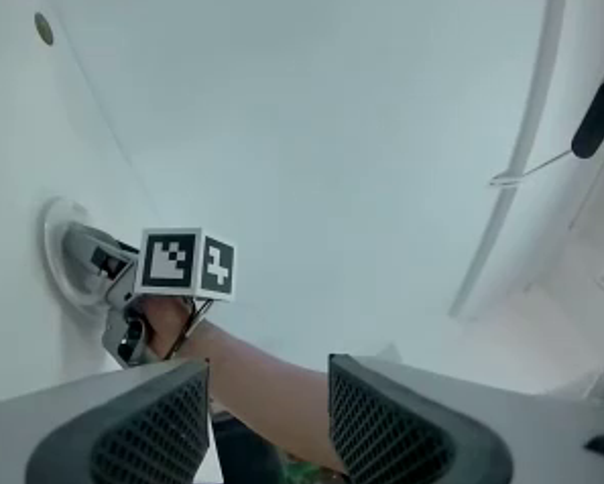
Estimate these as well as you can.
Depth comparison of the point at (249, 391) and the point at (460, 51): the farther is the point at (460, 51).
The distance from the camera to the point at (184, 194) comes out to seventy-eight centimetres.
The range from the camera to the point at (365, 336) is one hundred eighty-five centimetres.
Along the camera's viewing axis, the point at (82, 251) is thirty centimetres out.
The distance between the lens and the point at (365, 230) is one hundred fifteen centimetres.
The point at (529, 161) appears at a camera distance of one hundred eighteen centimetres.
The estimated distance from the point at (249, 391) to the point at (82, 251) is twenty-four centimetres.
